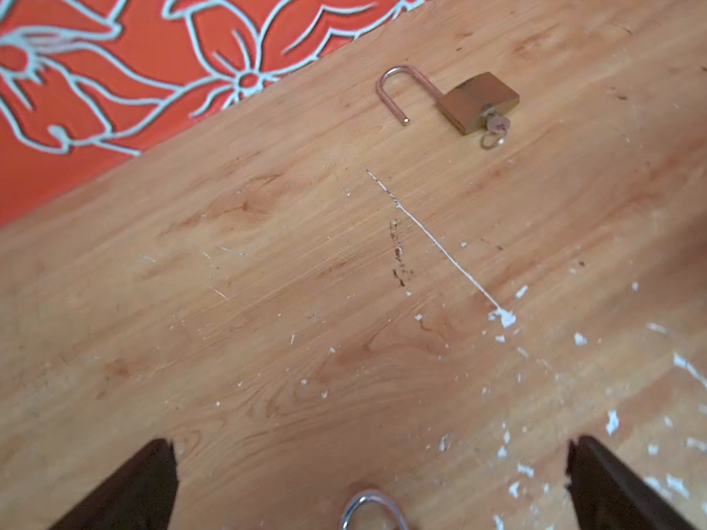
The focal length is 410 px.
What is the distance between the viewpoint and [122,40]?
16.24 inches

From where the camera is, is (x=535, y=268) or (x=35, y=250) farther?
(x=35, y=250)

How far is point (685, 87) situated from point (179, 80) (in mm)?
500

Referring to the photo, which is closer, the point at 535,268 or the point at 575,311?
the point at 575,311

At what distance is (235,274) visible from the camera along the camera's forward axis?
35.1cm

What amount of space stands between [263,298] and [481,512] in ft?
0.658

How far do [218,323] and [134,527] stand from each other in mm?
252

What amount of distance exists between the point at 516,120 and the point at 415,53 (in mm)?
148

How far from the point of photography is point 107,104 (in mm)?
450

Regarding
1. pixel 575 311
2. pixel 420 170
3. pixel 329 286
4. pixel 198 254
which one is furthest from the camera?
pixel 198 254

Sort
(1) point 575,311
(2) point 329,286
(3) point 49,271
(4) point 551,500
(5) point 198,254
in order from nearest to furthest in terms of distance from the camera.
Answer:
(4) point 551,500 < (1) point 575,311 < (2) point 329,286 < (5) point 198,254 < (3) point 49,271

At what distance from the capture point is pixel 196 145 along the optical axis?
0.454 meters

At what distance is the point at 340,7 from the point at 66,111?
32.6 centimetres

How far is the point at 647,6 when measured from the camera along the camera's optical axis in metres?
0.366

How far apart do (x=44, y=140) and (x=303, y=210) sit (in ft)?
1.057

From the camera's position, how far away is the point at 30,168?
0.470 metres

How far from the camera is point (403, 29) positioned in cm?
45.3

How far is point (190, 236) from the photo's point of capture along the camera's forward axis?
38.7cm

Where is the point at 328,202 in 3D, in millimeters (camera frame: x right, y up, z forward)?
(-21, 53, 359)

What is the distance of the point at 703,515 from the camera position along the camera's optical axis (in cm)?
20.0

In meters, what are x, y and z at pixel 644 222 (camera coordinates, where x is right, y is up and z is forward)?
(0.202, 0.028, 0.271)

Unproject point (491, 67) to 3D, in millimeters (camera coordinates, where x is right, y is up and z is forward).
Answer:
(139, 186, 385)

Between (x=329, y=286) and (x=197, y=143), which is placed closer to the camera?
(x=329, y=286)
